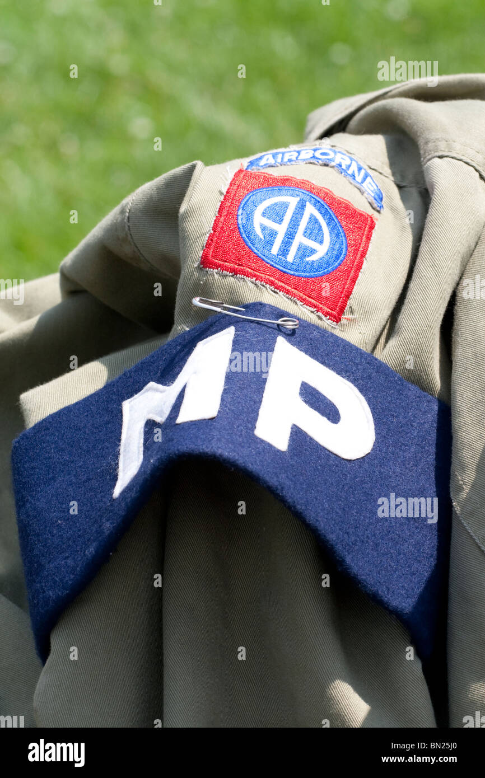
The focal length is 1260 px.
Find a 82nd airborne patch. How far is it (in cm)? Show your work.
Location: (289, 239)
Edges: (219, 210), (359, 269)
Size in the image = √((359 - 219)² + (269 - 210)²) = 152 px
True size ≈ 6.0 cm
Distance = focal length × true size / size in the image = 1260 × 6.0 / 152 = 49.7 cm
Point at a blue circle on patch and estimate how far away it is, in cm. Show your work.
Location: (292, 231)
Edges: (241, 201), (343, 259)
Size in the image = √((343 - 241)² + (259 - 201)²) = 117 px
True size ≈ 4.7 cm
Distance = focal length × true size / size in the image = 1260 × 4.7 / 117 = 50.6 cm
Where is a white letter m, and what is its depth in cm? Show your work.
Location: (164, 398)
Edges: (113, 496), (233, 327)
Size in the image = √((233 - 113)² + (496 - 327)²) = 207 px
True size ≈ 7.7 cm
Distance = focal length × true size / size in the image = 1260 × 7.7 / 207 = 46.9 cm
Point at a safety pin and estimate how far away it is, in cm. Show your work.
Location: (234, 307)
Edges: (192, 300), (297, 326)
Size in the image = √((297 - 192)² + (326 - 300)²) = 108 px
True size ≈ 4.1 cm
Distance = focal length × true size / size in the image = 1260 × 4.1 / 108 = 47.8 cm
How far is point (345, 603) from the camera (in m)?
0.471
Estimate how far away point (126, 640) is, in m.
0.469
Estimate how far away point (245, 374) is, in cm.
46.2
